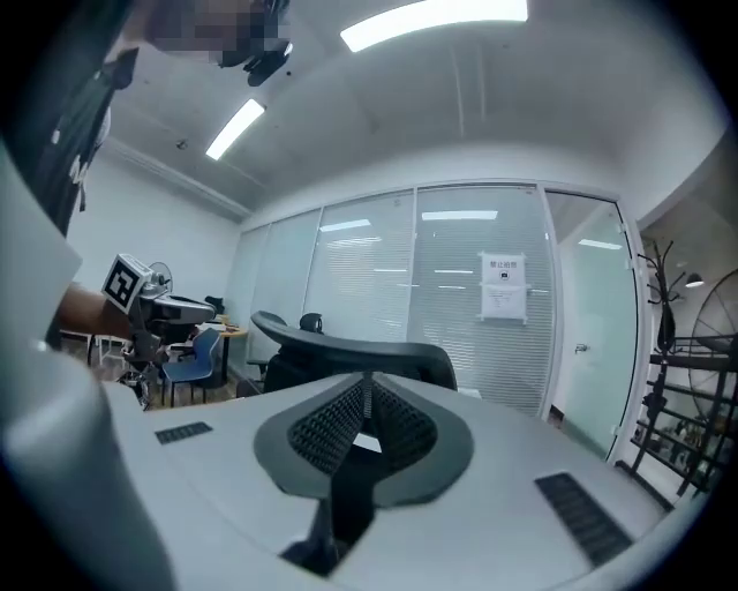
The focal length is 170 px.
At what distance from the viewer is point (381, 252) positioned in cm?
143.7

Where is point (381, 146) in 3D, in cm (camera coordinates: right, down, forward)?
(11.8, -165.9, 161.7)

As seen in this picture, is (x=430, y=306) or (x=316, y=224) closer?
(x=430, y=306)

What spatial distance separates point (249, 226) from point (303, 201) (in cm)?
129.3

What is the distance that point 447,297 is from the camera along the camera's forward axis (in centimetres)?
118.6

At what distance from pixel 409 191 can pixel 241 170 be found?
9.193 feet

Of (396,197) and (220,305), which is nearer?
(396,197)

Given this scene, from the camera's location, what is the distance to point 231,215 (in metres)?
2.462

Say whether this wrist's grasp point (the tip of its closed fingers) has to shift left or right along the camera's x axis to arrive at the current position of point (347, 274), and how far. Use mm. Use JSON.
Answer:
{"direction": "left", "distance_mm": 197}

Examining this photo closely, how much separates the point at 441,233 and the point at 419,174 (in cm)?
64.4

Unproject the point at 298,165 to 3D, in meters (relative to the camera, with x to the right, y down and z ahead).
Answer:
(-1.113, -1.961, 2.210)

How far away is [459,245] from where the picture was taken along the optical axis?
1194 mm

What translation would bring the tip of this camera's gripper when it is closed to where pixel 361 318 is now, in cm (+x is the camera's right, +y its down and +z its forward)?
(-6.8, 14.9, 130.9)

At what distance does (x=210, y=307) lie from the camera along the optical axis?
0.234 m

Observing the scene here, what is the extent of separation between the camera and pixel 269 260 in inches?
79.94

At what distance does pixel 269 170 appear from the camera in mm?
2284

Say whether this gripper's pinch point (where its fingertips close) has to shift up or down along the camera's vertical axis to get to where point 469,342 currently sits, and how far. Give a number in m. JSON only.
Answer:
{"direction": "down", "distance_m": 0.283}

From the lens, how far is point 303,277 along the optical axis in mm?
1716

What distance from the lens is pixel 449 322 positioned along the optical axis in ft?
3.797

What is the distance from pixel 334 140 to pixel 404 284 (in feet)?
7.183

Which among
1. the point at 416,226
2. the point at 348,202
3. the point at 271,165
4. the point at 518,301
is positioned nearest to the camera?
the point at 518,301

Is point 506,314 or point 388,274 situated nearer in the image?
point 506,314

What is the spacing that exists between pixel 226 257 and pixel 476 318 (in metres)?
3.572

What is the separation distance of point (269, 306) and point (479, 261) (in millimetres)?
2147

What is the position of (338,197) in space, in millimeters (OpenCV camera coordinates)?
(-348, -1033, 1733)

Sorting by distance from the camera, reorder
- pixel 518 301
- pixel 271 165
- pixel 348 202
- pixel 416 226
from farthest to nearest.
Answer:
pixel 271 165
pixel 348 202
pixel 416 226
pixel 518 301

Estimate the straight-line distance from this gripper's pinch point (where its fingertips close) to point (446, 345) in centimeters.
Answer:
120.8
